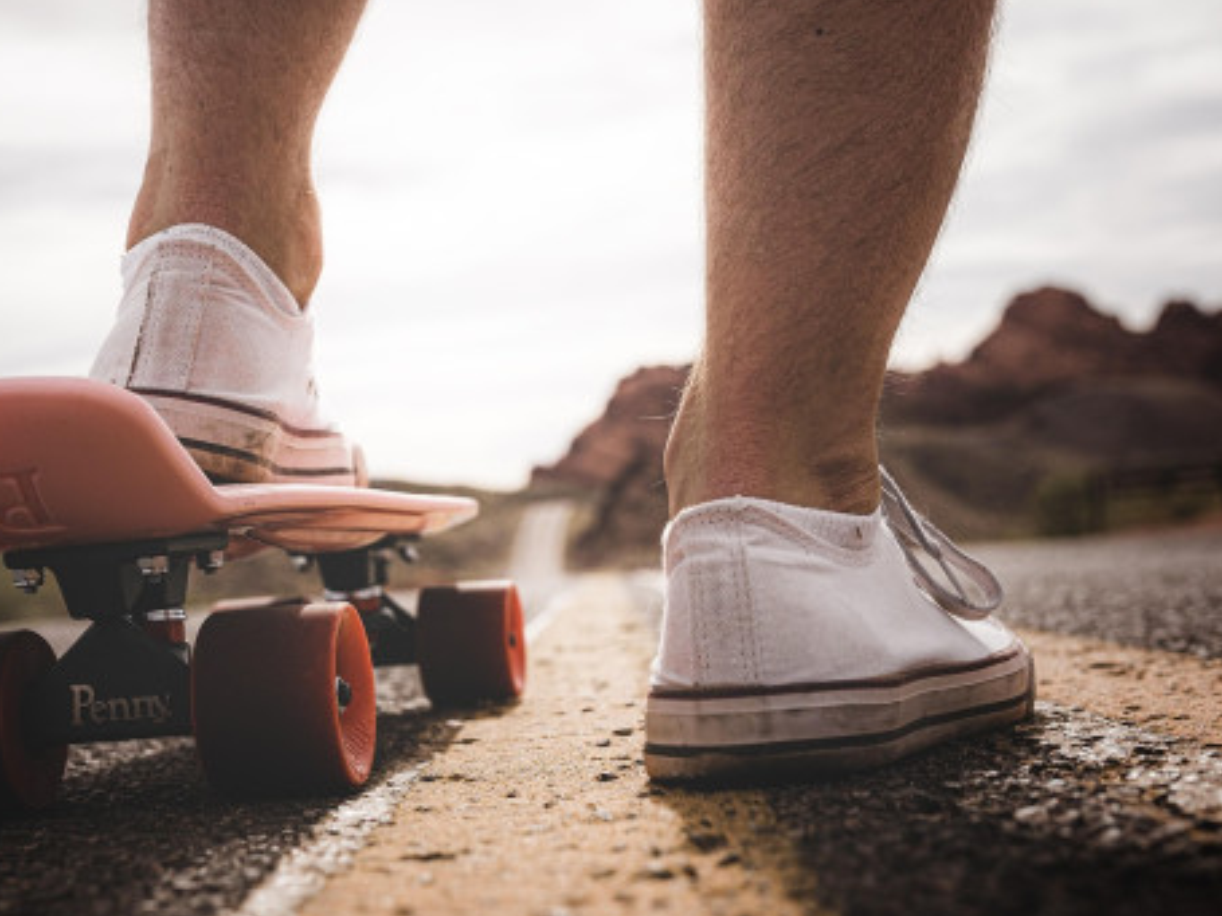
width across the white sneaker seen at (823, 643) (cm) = 11.4
